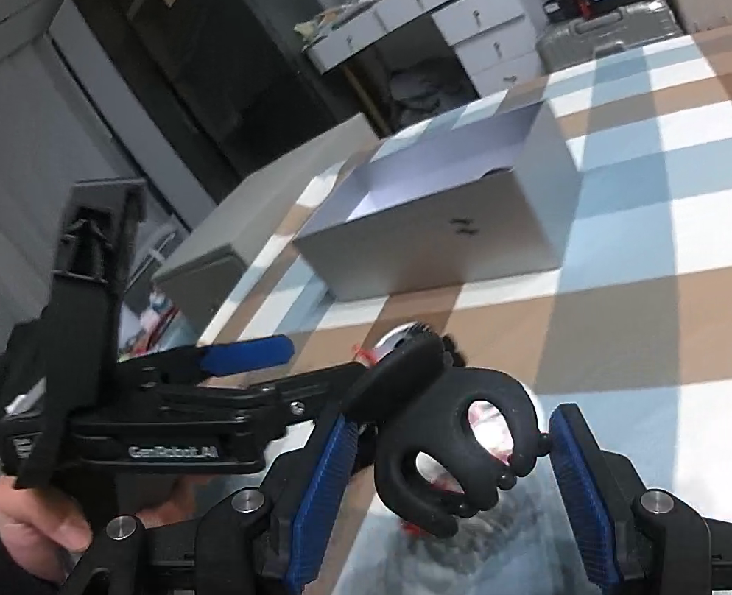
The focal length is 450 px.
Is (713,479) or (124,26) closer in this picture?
(713,479)

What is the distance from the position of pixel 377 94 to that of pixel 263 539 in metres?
2.347

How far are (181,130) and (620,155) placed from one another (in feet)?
9.631

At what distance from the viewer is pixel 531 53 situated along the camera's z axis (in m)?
1.473

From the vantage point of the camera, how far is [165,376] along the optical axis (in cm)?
22.3

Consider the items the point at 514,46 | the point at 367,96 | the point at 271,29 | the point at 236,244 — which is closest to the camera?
the point at 236,244

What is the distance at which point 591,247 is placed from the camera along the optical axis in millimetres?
225

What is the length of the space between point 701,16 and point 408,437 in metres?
1.700

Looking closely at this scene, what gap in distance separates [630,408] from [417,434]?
96 millimetres

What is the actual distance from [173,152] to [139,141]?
35.8cm

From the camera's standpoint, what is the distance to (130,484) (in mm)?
149

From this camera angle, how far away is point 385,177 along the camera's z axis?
36.7 cm

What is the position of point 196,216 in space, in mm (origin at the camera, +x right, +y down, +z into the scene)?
(-1296, -589, 3222)

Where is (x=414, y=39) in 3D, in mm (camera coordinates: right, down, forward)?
(191, -1296, 2017)

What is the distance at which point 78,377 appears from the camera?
5.64 inches

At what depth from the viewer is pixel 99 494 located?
0.467ft

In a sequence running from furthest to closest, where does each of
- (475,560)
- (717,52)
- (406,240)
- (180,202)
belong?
(180,202) > (717,52) > (406,240) > (475,560)

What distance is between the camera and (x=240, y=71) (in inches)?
82.11

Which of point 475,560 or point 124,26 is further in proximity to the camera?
point 124,26

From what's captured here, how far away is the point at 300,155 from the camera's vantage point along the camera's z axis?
2.590ft

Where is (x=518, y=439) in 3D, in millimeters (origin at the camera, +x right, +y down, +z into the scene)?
(36, 34, 101)

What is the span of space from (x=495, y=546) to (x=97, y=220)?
18.7cm

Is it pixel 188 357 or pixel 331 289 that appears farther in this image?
pixel 331 289
